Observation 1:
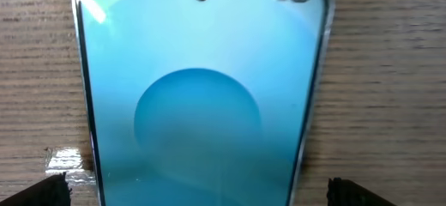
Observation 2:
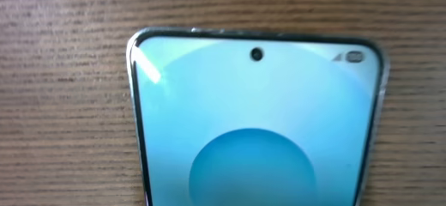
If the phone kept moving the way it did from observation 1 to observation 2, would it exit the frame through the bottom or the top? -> The bottom
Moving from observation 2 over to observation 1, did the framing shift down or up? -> Down
